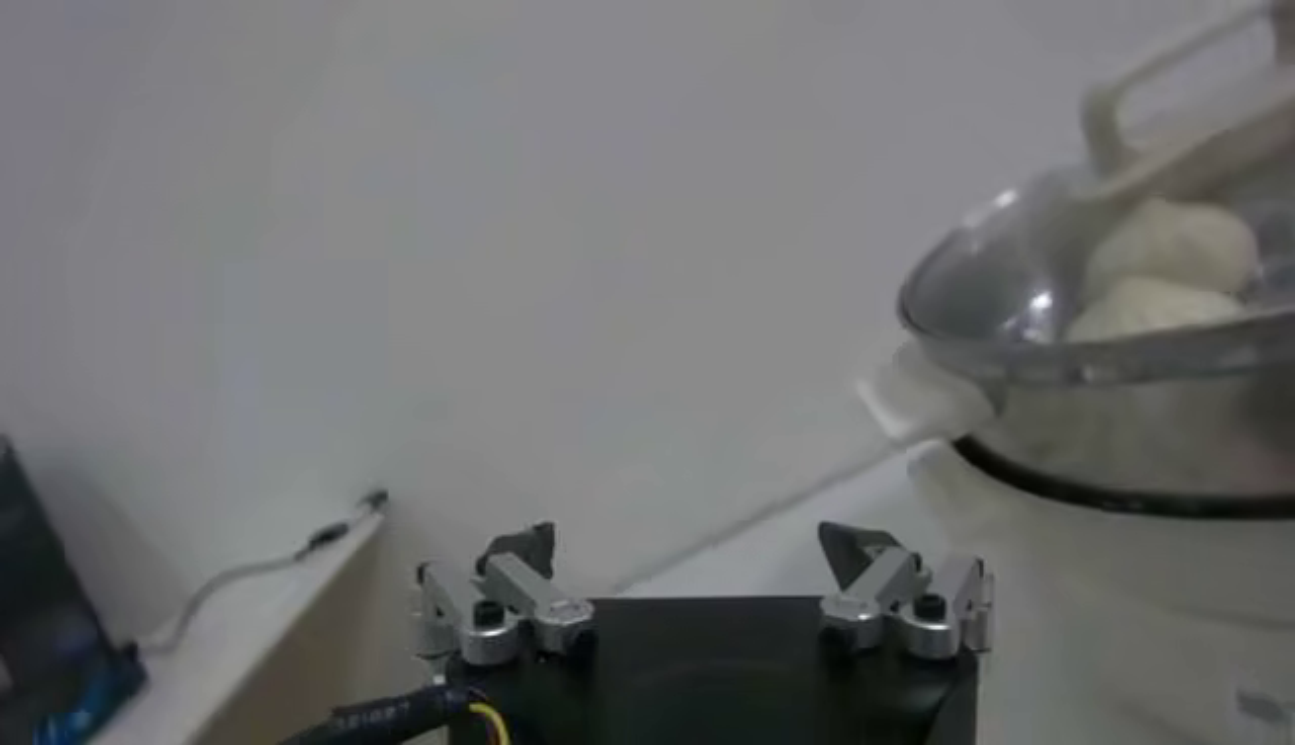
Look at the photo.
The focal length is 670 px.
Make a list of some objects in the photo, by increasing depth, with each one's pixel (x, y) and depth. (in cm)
- white steamed bun: [1132, 306]; 27.9 cm
- white steamed bun: [1192, 245]; 32.5 cm
- grey cable: [371, 505]; 68.5 cm

